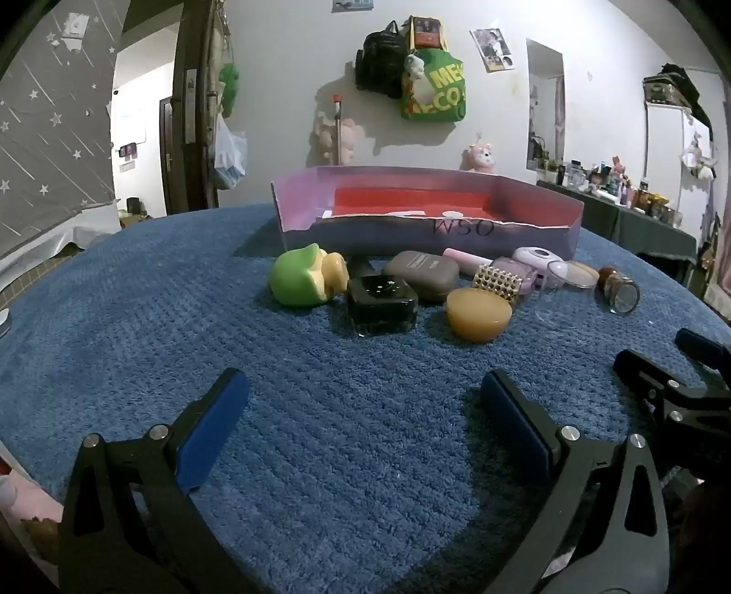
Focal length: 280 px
From the camera, how far is the spot at column 307, row 221 in cm? Roughly 35.9 centimeters.
which one is more distant the amber dome located at column 478, row 315 or the purple cardboard tray located at column 457, row 229 The purple cardboard tray.
Measure how far the black square box located at column 382, row 304 and the amber dome located at column 478, row 315 are from each other. (in cm) Roughly 5.0 centimeters.
Is the spot at column 488, row 138 more in the foreground than the grey-brown case located at column 423, row 274? True or false? False.
is the camera less than 9.3 centimeters away from the black square box located at column 382, row 304
True or false? False.
Tell me how far it is between the spot at column 488, row 138 and the grey-brown case located at column 423, row 274. (in cm) Roughly 151.5 centimeters.
